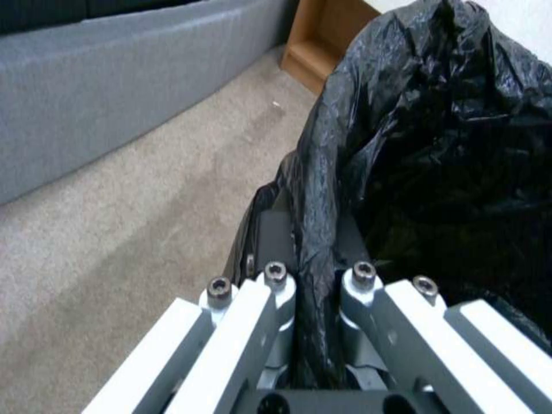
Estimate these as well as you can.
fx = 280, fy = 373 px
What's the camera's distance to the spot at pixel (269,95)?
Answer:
89.0 centimeters
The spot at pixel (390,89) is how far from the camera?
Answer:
14.4 centimeters
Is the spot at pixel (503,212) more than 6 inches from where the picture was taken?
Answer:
Yes
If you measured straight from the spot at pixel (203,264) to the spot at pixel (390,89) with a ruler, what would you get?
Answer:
41.6 centimeters
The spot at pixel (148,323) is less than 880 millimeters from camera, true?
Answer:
Yes
